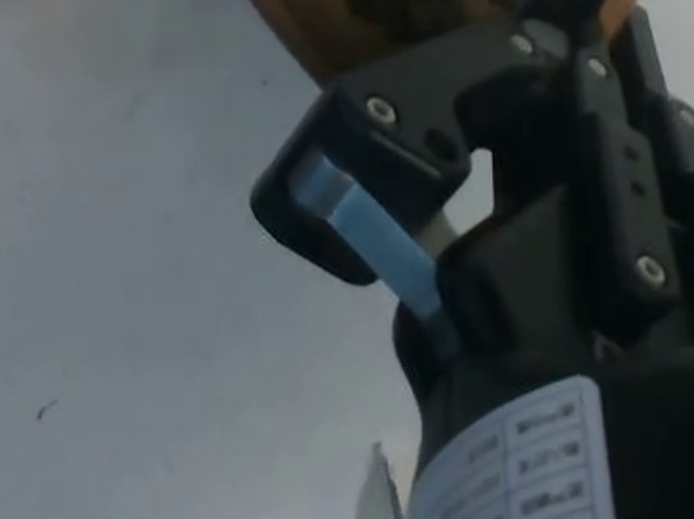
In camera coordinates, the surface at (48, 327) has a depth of 513 mm.
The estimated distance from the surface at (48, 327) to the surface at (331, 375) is 126 mm.
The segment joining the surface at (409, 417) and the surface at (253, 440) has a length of 75 mm.
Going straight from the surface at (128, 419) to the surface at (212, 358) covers 56 mm.
